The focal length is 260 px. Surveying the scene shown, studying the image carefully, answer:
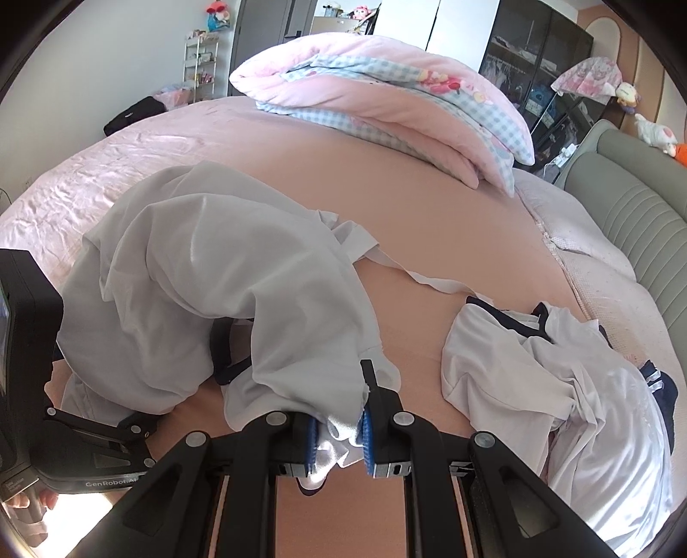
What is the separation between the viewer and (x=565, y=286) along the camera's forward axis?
387 millimetres

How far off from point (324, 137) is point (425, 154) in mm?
277

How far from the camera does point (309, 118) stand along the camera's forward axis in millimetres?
720

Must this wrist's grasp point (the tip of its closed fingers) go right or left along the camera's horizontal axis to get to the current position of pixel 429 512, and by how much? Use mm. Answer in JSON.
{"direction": "right", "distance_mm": 18}

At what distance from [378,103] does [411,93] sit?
9.3cm

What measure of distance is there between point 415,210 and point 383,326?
0.853 ft

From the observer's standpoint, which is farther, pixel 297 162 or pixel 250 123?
pixel 250 123

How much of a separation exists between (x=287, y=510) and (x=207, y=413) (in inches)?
3.28

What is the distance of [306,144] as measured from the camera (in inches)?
21.67

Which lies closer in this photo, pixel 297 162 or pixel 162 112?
pixel 297 162

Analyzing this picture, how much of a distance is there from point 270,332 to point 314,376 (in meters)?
0.025

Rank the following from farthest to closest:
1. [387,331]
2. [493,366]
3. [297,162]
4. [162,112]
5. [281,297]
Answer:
[162,112]
[297,162]
[387,331]
[493,366]
[281,297]

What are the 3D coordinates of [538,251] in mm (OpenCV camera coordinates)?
(421, -101, 450)

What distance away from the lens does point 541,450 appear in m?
0.132

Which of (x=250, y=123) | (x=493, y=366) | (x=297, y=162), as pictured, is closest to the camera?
(x=493, y=366)

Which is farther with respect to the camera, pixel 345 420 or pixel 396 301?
pixel 396 301

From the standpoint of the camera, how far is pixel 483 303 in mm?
240

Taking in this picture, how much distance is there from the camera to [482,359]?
0.607 feet

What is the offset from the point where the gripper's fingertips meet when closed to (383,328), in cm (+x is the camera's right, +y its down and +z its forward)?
(3.5, -0.9, 10.6)

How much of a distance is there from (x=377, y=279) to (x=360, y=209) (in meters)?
0.148

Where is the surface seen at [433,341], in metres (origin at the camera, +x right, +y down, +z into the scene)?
(0.085, 0.040, 0.235)

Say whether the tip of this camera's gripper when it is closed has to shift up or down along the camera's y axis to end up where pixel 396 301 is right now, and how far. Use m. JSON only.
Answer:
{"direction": "up", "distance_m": 0.033}

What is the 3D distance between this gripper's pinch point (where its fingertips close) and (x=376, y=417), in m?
0.049

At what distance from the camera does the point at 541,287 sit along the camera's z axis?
0.356 meters

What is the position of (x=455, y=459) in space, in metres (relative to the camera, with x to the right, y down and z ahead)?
(0.034, 0.048, 0.063)

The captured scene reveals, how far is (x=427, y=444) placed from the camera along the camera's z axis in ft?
0.217

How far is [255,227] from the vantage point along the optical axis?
0.358 ft
